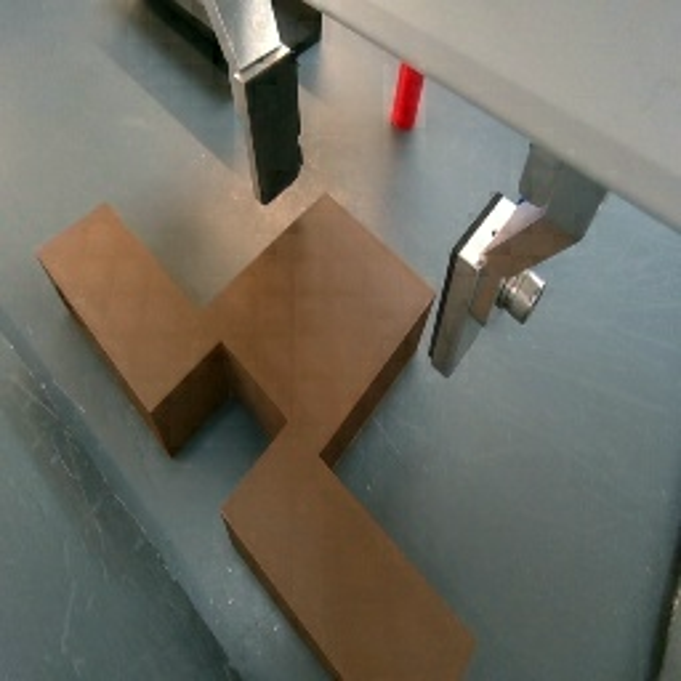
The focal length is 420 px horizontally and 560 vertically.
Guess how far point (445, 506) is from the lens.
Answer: Approx. 162 millimetres.
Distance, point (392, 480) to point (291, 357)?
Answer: Approx. 55 millimetres.
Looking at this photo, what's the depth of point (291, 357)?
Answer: Approx. 148 millimetres.
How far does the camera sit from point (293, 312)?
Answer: Approx. 156 millimetres.
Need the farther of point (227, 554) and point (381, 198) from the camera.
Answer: Point (381, 198).
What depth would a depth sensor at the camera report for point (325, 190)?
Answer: Approx. 227 millimetres.
